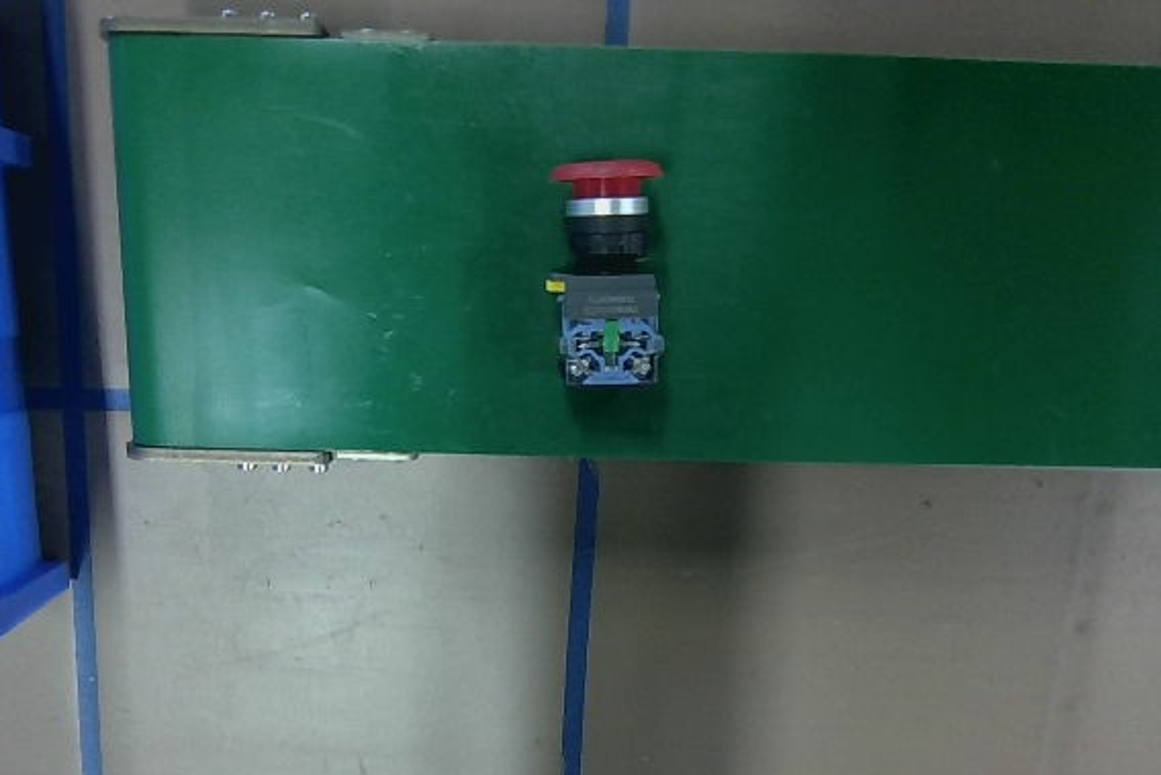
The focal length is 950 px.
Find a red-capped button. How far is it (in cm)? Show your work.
Location: (595, 178)
Edges: (552, 178), (646, 178)
Apparent span = 646 - 552 = 94 px
True span: about 3.4 cm
Distance = focal length * true span / apparent span = 950 * 3.4 / 94 = 34.4 cm
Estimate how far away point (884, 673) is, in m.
0.467
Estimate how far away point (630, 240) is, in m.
0.350
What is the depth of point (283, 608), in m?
0.460
